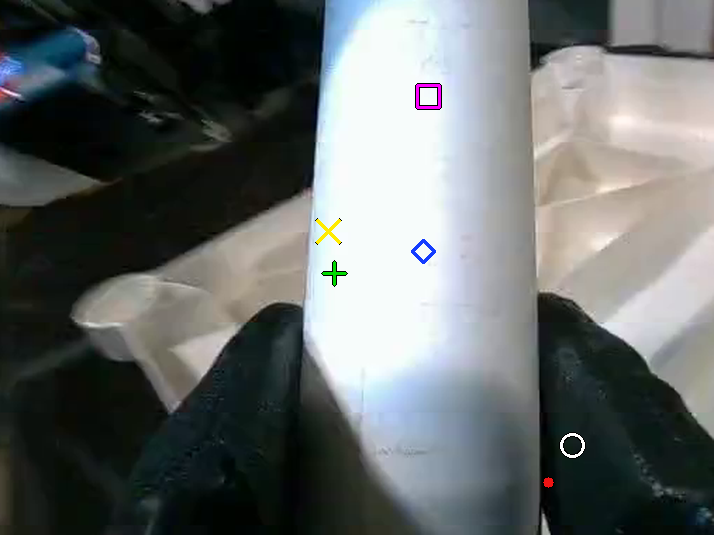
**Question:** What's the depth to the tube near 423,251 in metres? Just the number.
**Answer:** 0.084

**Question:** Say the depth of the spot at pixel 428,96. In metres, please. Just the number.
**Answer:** 0.092

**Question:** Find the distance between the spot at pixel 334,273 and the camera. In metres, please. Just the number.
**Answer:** 0.089

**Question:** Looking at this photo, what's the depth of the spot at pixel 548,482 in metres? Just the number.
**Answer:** 0.082

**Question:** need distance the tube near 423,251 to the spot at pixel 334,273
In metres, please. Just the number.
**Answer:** 0.015

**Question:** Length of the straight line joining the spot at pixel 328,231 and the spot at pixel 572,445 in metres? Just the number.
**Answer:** 0.049

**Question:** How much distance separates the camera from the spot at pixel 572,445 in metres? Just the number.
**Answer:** 0.076

